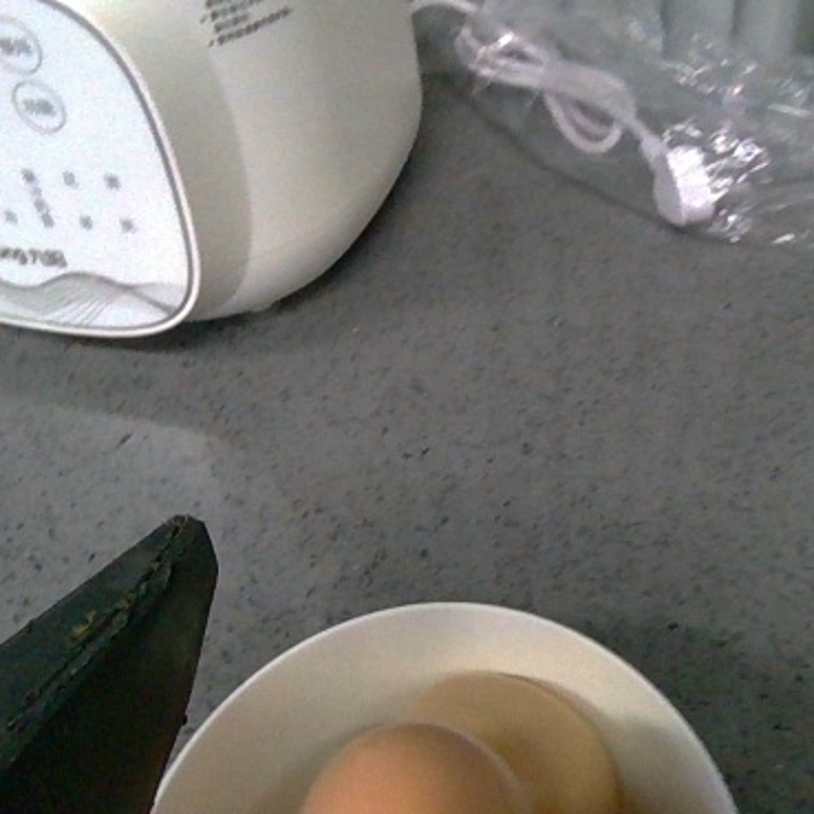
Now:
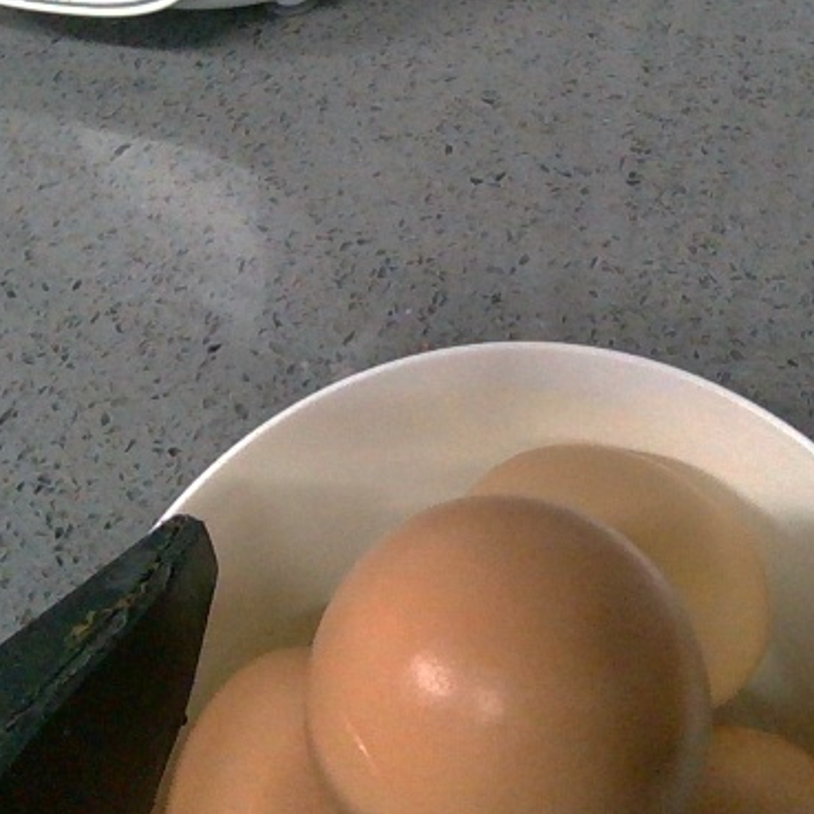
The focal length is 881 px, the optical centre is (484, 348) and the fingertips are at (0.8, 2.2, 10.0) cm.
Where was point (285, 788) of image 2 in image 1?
out of view
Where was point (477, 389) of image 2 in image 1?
[407, 639]
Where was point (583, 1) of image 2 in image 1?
[487, 300]
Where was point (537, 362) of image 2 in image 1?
[451, 618]
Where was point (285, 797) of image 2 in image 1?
out of view
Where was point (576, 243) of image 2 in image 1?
[484, 504]
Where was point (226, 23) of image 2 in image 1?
[206, 328]
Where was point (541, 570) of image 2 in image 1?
[435, 772]
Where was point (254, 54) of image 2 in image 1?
[230, 353]
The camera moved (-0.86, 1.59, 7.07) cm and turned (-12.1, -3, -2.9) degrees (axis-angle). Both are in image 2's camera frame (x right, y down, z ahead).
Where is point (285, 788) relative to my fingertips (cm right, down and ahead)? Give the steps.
Same point in image 1: out of view, so can't triangulate
Depth ≈ 10.8 cm
Right of the camera = (x - centre x) * depth / focal length = (285 - 484) * 10.8 / 881 = -2.4 cm
Down from the camera = (y - centre y) * depth / focal length = (788 - 348) * 10.8 / 881 = 5.4 cm
Offset = (right, down, depth) - fingertips = (-2.4, 5.4, 10.8) - (0.8, 2.2, 10.0) = (-3.2, 3.2, 0.8) cm
Would closing now pinch that exact spot? no
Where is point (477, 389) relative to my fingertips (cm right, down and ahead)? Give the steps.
Same point in image 1: (407, 639)
Lens distortion: small
Corrected for the turn = (407, 639) rotated by (12.1, 3, 2.9) degrees = (447, 440)
Disparity in y = 440 - 389 = 51 px
Pixels from centre = 440 - 348 = 92 px
Depth = (focal length * move down - pixels from centre * move ahead) / disparity = (881 * 1.59 - 92 * 7.07) / 51 = (1400.79 - 650.44) / 51 = 750.35 / 51 = 14.7 cm
Right of the camera = (x - centre x) * depth / focal length = (477 - 484) * 14.7 / 881 = -0.1 cm
Down from the camera = (y - centre y) * depth / focal length = (389 - 348) * 14.7 / 881 = 0.7 cm
Offset = (right, down, depth) - fingertips = (-0.1, 0.7, 14.7) - (0.8, 2.2, 10.0) = (-0.9, -1.5, 4.7) cm
Would closing now pinch that exact spot? no
